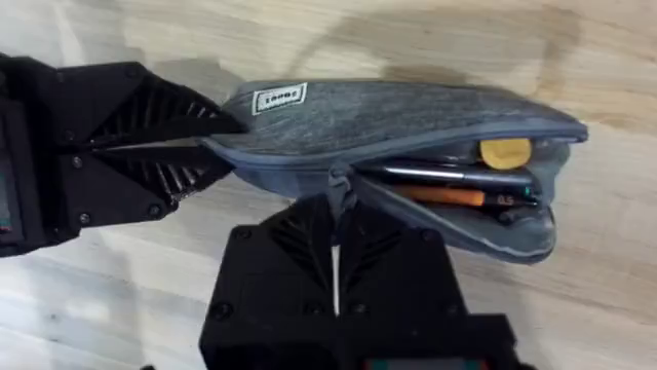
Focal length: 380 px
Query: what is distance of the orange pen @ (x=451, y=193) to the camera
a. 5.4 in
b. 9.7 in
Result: b
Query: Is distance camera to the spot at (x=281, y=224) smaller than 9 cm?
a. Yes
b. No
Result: b
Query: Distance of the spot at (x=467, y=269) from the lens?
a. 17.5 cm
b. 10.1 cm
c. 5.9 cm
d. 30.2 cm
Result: d
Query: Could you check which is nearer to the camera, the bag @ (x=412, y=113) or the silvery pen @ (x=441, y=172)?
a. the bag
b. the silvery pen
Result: a
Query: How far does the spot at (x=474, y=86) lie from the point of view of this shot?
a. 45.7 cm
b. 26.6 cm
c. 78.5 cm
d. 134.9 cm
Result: b
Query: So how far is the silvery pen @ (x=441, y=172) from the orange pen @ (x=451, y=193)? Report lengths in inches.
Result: 0.6 in
